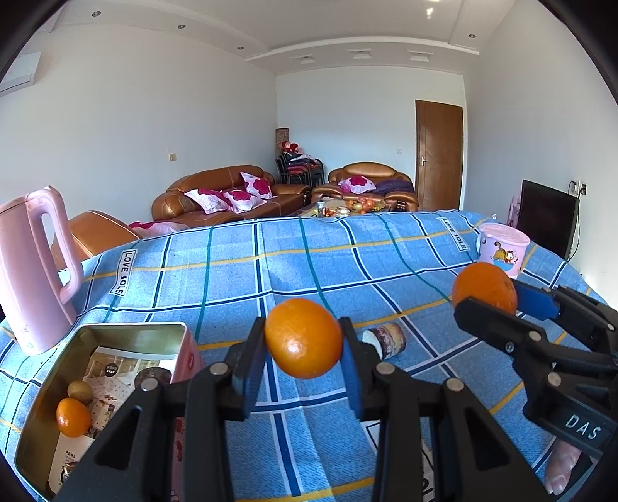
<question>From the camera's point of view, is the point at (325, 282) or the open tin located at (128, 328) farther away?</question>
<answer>the point at (325, 282)</answer>
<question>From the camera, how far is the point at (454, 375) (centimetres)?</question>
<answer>approximately 16.5 cm</answer>
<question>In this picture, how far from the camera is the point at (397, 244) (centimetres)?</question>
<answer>approximately 38.8 cm</answer>
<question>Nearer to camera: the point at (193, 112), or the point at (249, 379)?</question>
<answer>the point at (249, 379)</answer>
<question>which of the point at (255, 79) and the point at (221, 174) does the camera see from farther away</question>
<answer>the point at (255, 79)</answer>
